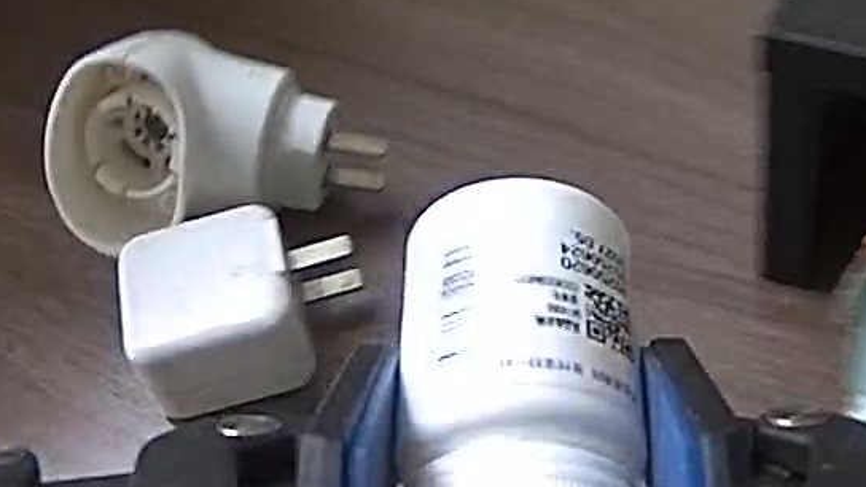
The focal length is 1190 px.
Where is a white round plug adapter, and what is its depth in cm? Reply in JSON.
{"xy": [156, 144], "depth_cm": 31.0}
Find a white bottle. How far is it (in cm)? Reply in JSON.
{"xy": [518, 406], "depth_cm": 11.9}
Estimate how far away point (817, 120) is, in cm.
24.2
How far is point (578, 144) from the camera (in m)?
0.328
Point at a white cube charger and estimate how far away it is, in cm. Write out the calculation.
Position in the image: (215, 306)
Opposite edges: (213, 214), (265, 396)
Size in the image = √((265 − 213)² + (396 − 214)²) = 189 px
Actual size ≈ 4.5 cm
Distance from the camera = focal length × actual size / size in the image = 1190 × 4.5 / 189 = 28.3 cm
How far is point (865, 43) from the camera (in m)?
0.230
